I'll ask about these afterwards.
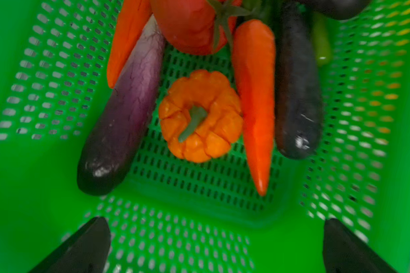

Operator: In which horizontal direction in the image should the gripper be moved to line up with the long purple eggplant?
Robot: left
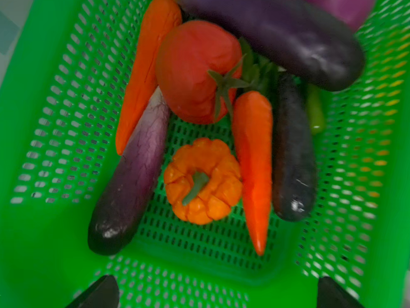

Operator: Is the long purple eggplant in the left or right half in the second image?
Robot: left
